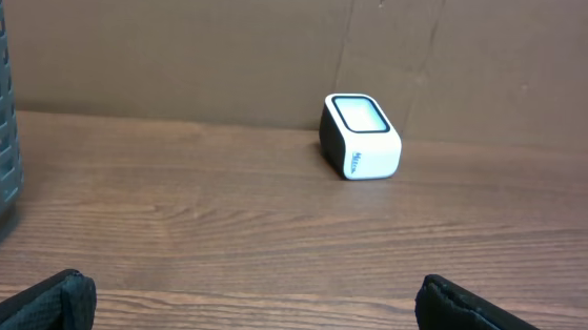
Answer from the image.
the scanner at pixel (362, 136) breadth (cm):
11.7
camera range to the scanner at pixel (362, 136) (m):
0.471
